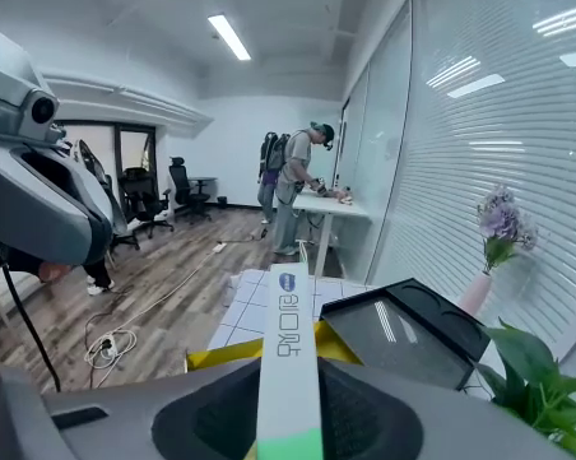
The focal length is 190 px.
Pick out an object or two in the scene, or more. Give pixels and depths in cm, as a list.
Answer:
- container [214, 353]: 20.4 cm
- package [288, 335]: 8.7 cm

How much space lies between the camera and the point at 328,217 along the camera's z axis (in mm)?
1577

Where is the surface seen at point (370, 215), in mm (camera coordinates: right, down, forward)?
(641, -122, 1456)

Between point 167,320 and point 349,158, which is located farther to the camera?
point 349,158

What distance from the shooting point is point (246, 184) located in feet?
13.54

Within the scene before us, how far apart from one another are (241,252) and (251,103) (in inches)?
125.47

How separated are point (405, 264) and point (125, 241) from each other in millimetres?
3158

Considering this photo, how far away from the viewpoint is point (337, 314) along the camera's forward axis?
10.73 inches

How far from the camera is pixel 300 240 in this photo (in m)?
2.76

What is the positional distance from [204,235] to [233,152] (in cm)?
205.6

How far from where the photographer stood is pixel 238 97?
3685 millimetres

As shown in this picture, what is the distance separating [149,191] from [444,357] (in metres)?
3.22

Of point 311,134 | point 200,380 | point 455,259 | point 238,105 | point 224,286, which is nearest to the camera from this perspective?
point 200,380

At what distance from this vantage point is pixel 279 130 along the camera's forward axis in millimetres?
3798

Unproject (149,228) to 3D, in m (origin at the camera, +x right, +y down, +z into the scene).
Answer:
(-2.367, -0.097, 2.937)

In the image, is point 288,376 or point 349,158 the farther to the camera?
point 349,158

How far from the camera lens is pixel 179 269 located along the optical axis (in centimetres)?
185.7

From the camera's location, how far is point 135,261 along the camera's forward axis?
189.6cm
